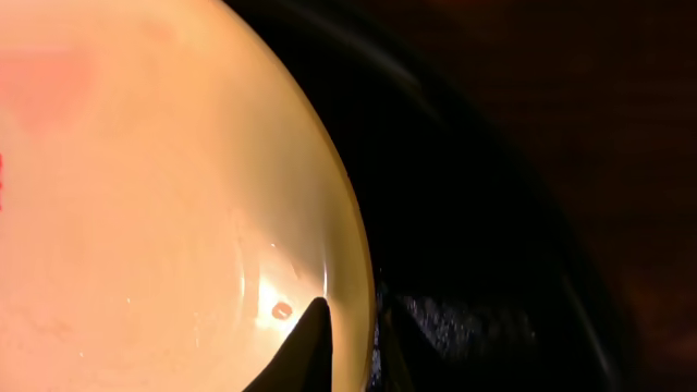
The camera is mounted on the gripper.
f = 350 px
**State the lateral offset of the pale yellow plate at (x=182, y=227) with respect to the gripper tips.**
5.0 centimeters to the left

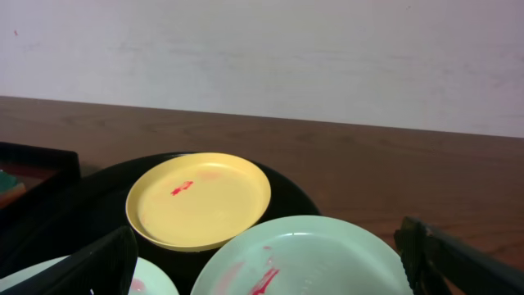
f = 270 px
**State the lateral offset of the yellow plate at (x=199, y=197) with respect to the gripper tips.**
8.5 centimeters to the left

